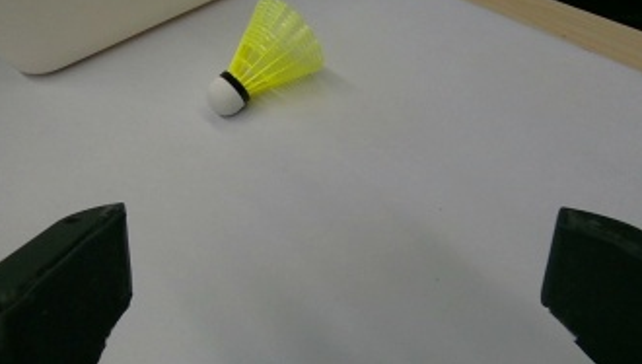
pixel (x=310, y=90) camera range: 12 in.
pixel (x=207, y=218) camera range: 10 in.
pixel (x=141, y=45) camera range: 14 in.
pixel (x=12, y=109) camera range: 12 in.
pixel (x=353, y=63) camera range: 13 in.
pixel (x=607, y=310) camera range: 3 in.
